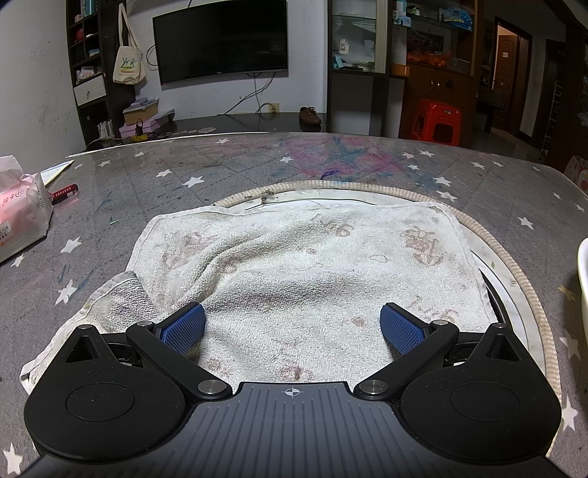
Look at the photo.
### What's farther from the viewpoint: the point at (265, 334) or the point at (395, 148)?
Farther: the point at (395, 148)

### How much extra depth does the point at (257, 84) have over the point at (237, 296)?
Close to 1737mm.

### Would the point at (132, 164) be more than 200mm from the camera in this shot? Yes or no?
yes

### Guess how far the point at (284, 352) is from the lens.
The point at (284, 352) sits about 139mm away.

